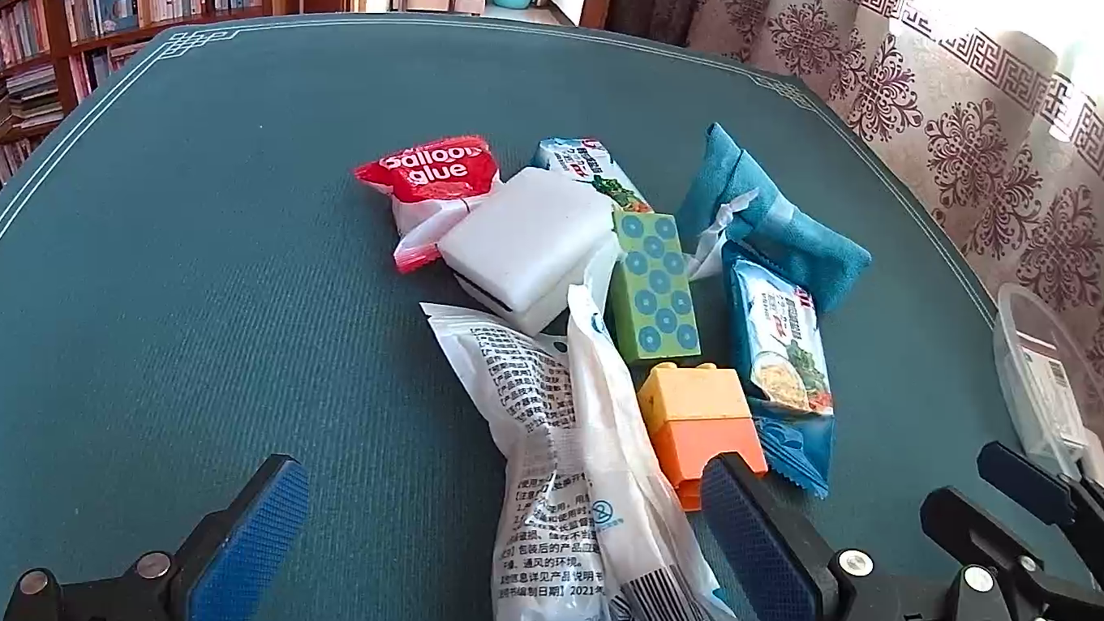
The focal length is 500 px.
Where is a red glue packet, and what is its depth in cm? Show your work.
Pixel: (433, 182)
Edge pixels: (393, 215), (497, 171)
Size in pixels = sqrt((497 - 393)^2 + (215 - 171)^2) = 113 px
Real size ≈ 5.0 cm
Distance from the camera = focal length * real size / size in pixels = 500 * 5.0 / 113 = 22.1 cm
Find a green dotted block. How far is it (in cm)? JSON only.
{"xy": [650, 296], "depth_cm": 18.5}
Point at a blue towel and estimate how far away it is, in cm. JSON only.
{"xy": [794, 245], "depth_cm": 21.7}
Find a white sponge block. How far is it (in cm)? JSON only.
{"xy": [533, 233], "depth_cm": 17.4}
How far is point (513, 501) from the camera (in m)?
0.122
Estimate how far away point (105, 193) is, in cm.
21.4
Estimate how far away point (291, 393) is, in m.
0.161
